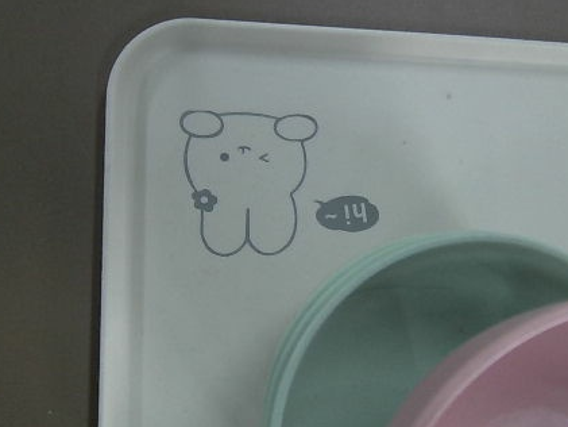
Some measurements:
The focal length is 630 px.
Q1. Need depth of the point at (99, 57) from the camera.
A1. It's roughly 27.1 cm from the lens.

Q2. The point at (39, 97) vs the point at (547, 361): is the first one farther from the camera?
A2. Yes.

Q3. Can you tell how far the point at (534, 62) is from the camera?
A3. The camera is 29.1 cm from the point at (534, 62).

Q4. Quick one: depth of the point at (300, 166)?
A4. Somewhere near 27.7 cm.

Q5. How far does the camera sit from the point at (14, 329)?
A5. I'd say 26.0 cm.

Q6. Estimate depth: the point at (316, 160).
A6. The depth is 27.8 cm.

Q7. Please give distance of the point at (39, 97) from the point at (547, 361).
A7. That's roughly 21.9 cm.

